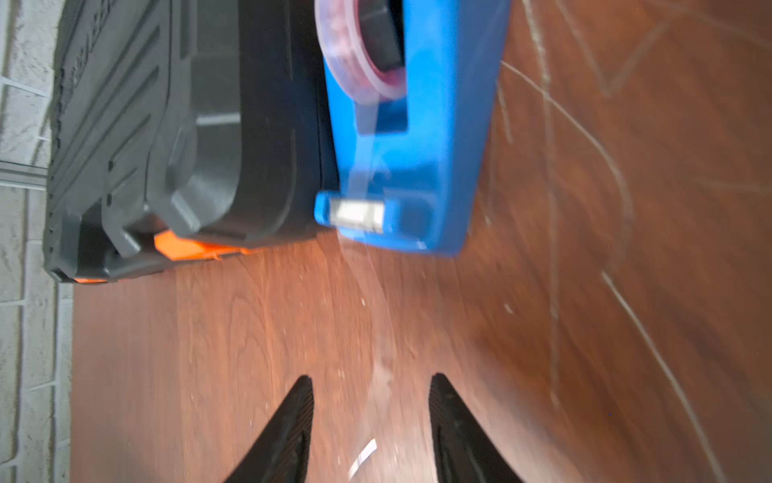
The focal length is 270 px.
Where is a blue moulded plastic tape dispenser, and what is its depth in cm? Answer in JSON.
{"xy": [411, 54], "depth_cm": 8.1}
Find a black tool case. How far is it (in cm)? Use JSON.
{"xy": [191, 114], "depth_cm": 8.6}
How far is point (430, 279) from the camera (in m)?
0.115
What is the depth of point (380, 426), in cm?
12.7
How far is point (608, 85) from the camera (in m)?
0.084
